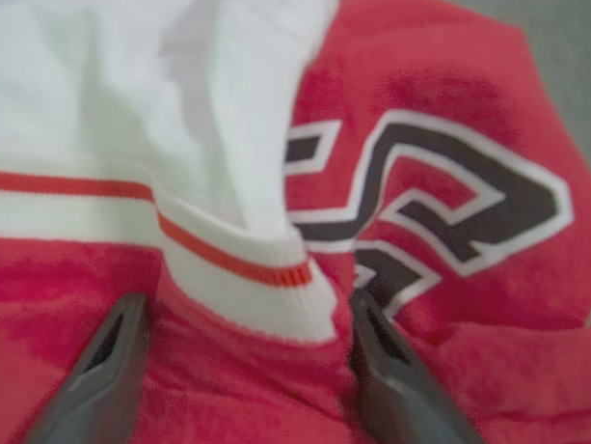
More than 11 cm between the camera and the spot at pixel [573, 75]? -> yes
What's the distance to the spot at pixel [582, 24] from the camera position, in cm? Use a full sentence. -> The spot at pixel [582, 24] sits 17.1 cm from the camera.
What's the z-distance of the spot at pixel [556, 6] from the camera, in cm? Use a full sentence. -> The camera sees the spot at pixel [556, 6] at a depth of 17.1 cm.
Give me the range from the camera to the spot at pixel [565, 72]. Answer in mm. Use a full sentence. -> Along the camera's viewing axis, the spot at pixel [565, 72] is 160 mm out.
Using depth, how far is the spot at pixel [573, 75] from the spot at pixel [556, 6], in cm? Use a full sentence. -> The estimated distance from the spot at pixel [556, 6] to the spot at pixel [573, 75] is 2.8 cm.
